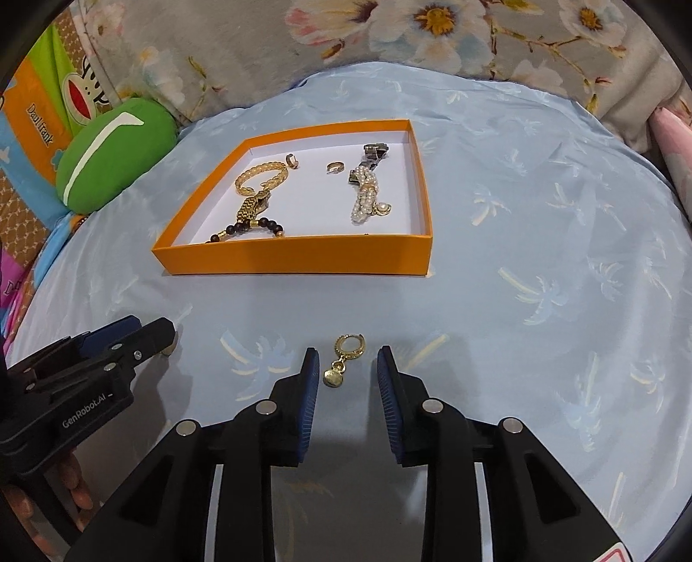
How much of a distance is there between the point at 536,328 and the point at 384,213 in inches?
5.33

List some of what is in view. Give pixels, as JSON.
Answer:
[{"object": "gold hoop earring", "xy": [341, 361]}]

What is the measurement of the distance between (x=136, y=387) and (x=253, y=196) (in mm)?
189

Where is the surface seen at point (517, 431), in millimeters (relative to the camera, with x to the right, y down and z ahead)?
(51, 42, 60)

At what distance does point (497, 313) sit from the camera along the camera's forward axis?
0.136 meters

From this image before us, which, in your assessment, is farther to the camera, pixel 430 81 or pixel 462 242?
pixel 430 81

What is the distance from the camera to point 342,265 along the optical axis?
16.1 centimetres

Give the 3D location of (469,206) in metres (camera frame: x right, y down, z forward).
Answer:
(0.100, -0.068, 0.195)

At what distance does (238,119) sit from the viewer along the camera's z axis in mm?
403

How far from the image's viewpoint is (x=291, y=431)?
72 millimetres

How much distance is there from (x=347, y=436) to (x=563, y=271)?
0.573 ft

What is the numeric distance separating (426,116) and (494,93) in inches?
5.79

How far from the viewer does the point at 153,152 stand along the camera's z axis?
1.387ft

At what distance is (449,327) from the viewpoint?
0.449ft

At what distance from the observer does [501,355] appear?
12.1cm

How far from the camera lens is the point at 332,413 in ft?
0.388

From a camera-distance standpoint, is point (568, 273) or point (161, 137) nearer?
point (568, 273)

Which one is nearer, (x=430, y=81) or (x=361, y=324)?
(x=361, y=324)
